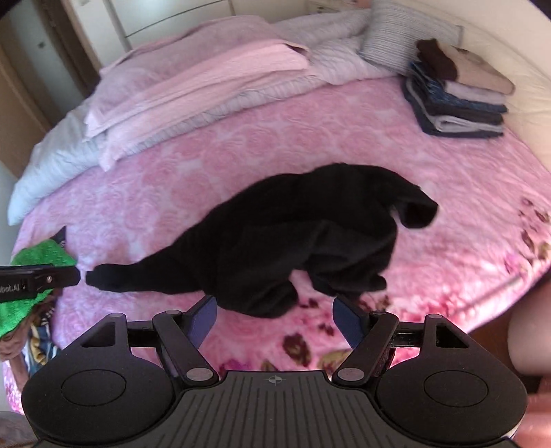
The depth of point (82, 272) is 549 mm.
Comparing point (271, 360) and point (128, 57), the smaller distance from the camera belongs to point (271, 360).
Of point (136, 139) and point (301, 300), the one sitting further away is point (136, 139).
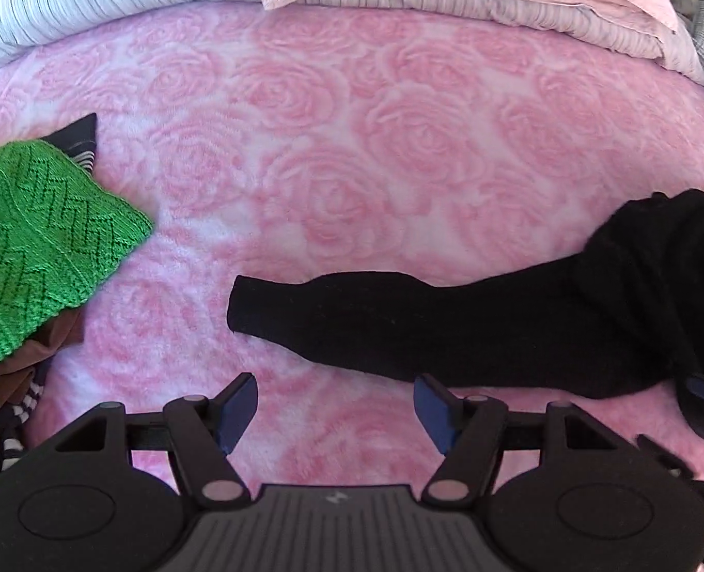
The depth of point (292, 129) is 362 mm.
Comparing point (546, 451) and point (506, 141), the smaller distance from the camera belongs to point (546, 451).
Of point (579, 304) and point (293, 13), the one sitting further away is point (293, 13).
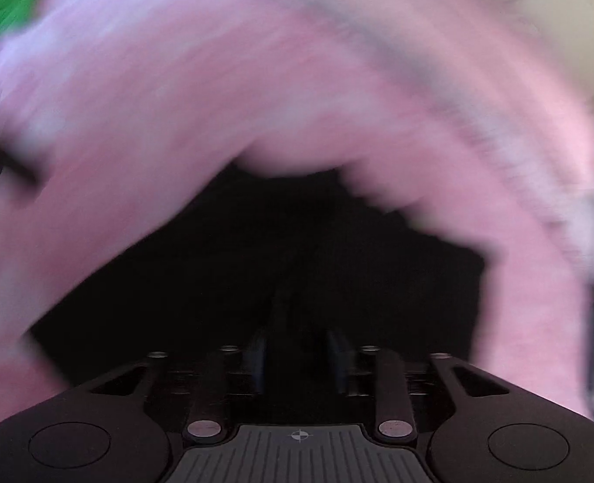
The depth of point (74, 165) is 197 mm.
Comparing point (470, 17) and point (383, 416), the smaller distance from the camera belongs to point (383, 416).
Of point (200, 211) and point (200, 435), the one sitting further away is point (200, 211).
